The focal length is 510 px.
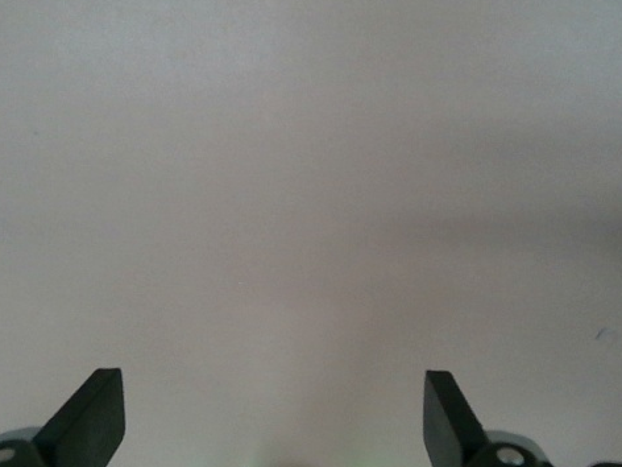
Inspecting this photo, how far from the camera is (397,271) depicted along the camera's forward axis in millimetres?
646

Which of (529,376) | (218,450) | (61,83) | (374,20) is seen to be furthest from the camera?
(218,450)

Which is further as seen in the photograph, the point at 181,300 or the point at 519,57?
the point at 181,300

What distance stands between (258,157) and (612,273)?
456 mm

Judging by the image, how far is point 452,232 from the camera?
628 mm

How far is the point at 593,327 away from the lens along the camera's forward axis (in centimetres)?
65.2

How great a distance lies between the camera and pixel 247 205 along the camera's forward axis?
63.4 cm

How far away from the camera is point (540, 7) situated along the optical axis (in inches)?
21.59

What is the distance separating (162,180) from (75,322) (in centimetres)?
24.1

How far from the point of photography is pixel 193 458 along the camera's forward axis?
0.748 m

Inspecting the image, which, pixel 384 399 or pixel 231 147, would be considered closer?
pixel 231 147

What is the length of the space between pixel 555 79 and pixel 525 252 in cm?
20.6

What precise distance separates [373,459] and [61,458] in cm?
68.1

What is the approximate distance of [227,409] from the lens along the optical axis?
720 mm

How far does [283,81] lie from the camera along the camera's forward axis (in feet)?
1.928

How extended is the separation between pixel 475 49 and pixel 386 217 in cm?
21.7

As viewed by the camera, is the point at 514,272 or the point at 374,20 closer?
the point at 374,20

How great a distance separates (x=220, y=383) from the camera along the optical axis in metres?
0.709

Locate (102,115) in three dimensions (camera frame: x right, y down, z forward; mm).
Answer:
(-255, -144, 613)

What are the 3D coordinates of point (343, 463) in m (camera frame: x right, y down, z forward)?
(0.045, 0.323, 0.733)

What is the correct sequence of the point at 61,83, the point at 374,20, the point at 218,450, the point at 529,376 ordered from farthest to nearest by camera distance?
the point at 218,450 → the point at 529,376 → the point at 61,83 → the point at 374,20

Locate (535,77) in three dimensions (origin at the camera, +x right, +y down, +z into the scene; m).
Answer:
(0.255, -0.177, 0.570)

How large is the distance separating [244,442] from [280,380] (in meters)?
0.114
